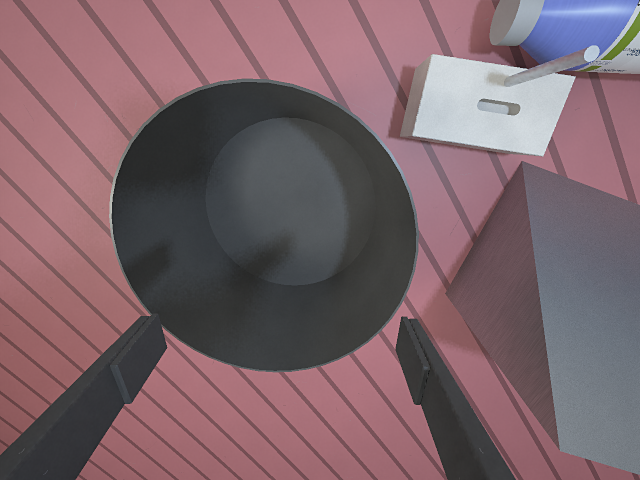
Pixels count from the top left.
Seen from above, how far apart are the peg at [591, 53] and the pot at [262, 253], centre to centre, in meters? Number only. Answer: 0.173
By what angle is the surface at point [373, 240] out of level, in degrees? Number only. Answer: 82
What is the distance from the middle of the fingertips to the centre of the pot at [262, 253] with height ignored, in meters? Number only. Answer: 0.022
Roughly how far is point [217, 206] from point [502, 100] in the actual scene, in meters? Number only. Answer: 0.226
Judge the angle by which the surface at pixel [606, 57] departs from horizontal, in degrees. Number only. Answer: 61
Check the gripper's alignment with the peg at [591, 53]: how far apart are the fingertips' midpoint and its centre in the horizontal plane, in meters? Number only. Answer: 0.156
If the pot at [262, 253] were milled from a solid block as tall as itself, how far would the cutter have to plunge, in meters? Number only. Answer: 0.098
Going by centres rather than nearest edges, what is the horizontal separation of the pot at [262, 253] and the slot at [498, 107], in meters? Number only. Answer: 0.163
